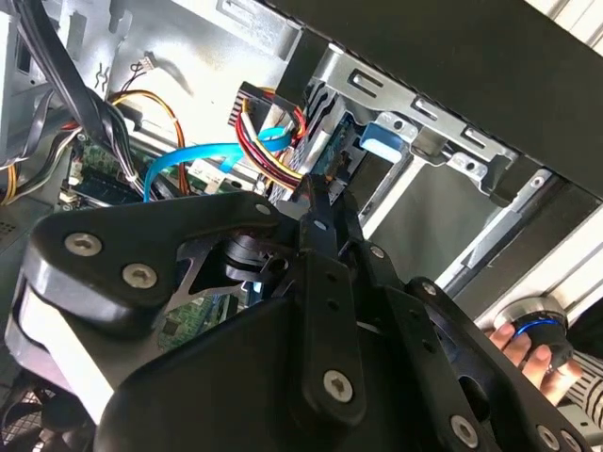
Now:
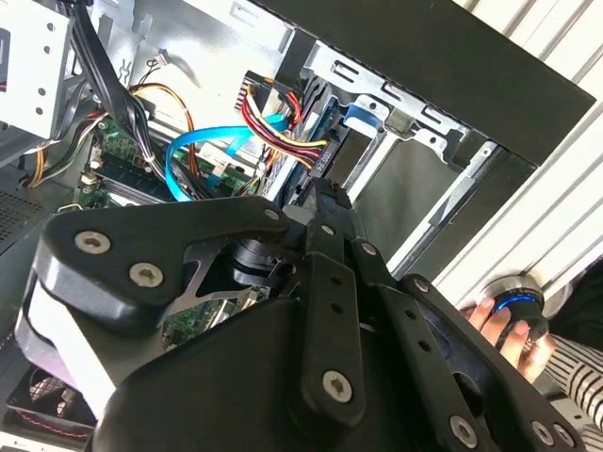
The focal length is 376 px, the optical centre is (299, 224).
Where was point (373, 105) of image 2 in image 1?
[398, 124]
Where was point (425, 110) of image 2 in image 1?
[465, 132]
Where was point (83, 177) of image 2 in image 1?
[61, 194]
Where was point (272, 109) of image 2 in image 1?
[272, 119]
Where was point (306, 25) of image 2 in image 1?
[316, 24]
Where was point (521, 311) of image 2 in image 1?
[543, 335]
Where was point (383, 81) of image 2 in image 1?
[414, 95]
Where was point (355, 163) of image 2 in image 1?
[373, 191]
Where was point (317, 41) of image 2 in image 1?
[330, 45]
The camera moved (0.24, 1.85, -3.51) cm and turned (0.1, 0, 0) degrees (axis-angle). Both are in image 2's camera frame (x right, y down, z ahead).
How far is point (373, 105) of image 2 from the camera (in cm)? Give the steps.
In image 1: (398, 124)
Lens distortion: small
Without the rotation = (398, 124) rotated by (-0.1, 0, 0) degrees = (398, 125)
Disparity in x = 398 - 373 = 25 px
Pixels from centre = 398 - 299 = 99 px
Depth = (focal length * move right - pixels from centre * move ahead) / disparity = (376 * 0.24 - 99 * (-3.51)) / 25 = (90.24 - (-347.49)) / 25 = 437.73 / 25 = 17.5 cm
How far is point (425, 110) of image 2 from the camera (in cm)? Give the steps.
In image 1: (465, 132)
Lens distortion: small
Without the rotation = (465, 132) rotated by (-0.1, 0, 0) degrees = (465, 133)
Disparity in x = 465 - 425 = 40 px
Pixels from centre = 465 - 299 = 166 px
Depth = (focal length * move right - pixels from centre * move ahead) / disparity = (376 * 0.24 - 166 * (-3.51)) / 40 = (90.24 - (-582.66)) / 40 = 672.9 / 40 = 16.8 cm
